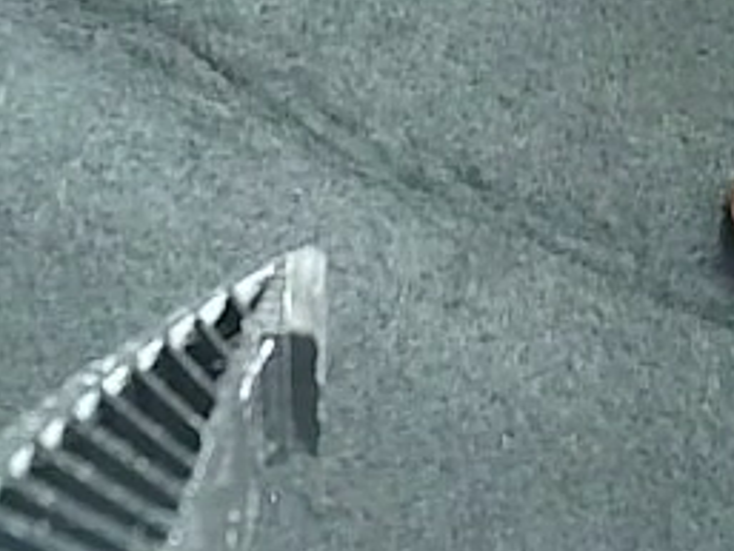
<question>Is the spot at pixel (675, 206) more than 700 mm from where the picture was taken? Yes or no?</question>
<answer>no</answer>
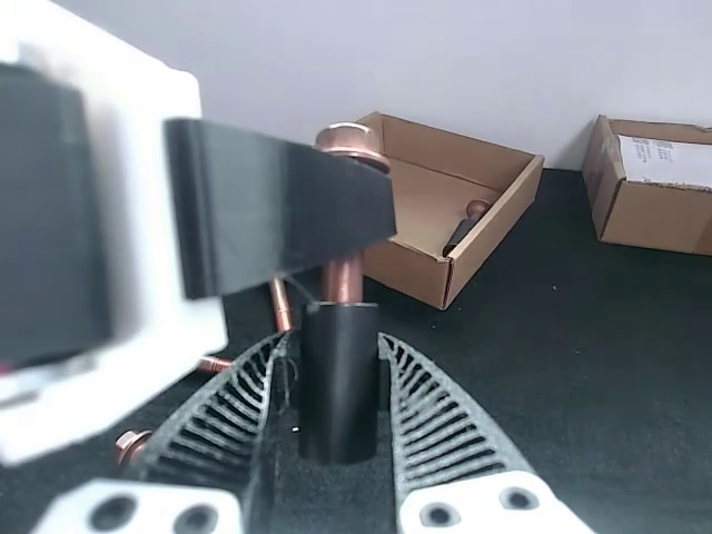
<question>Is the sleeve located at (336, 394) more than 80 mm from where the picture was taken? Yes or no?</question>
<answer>yes</answer>
